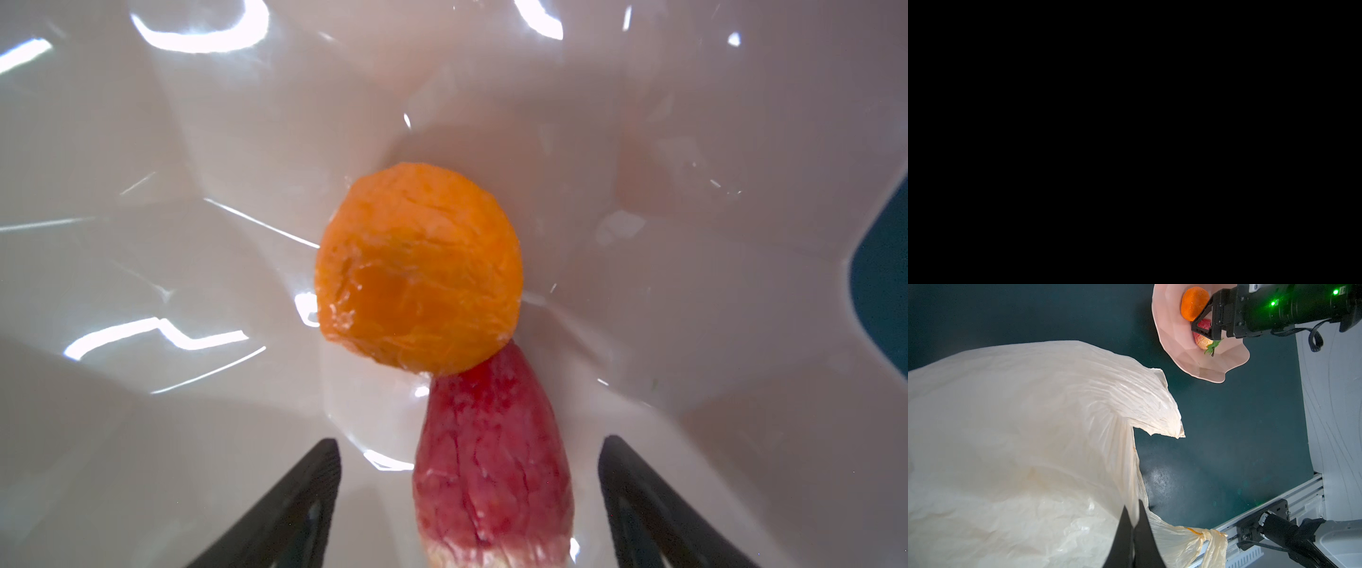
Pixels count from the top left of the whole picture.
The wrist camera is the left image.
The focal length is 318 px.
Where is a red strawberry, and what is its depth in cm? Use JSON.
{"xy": [491, 468], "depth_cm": 8.8}
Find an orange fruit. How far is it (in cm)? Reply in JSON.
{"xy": [417, 270], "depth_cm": 7.6}
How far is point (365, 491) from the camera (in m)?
0.123
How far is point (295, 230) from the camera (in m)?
0.105
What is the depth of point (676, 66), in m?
0.069
